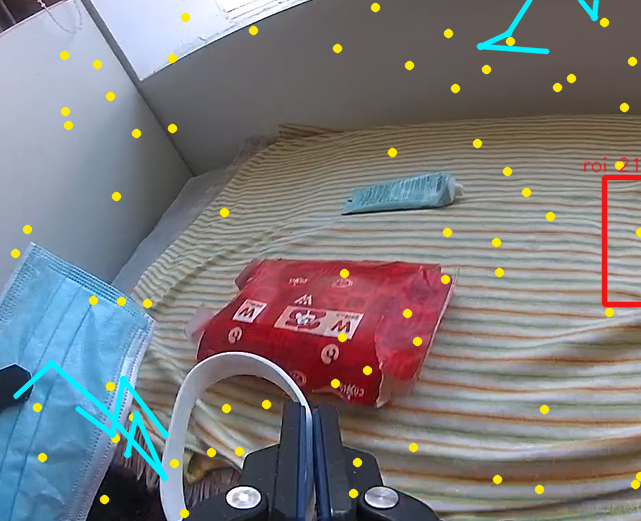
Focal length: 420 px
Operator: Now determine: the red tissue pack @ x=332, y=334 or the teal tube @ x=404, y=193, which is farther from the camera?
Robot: teal tube
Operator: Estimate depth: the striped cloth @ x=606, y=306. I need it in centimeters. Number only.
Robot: 19.3
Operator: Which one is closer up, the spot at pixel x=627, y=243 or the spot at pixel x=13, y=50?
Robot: spot at pixel x=627, y=243
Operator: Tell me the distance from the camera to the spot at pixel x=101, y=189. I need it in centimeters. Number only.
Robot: 57.0
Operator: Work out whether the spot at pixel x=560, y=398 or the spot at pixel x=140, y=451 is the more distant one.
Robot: spot at pixel x=140, y=451
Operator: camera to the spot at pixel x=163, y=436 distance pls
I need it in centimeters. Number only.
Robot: 25.3
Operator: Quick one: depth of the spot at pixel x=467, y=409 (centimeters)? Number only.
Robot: 18.6
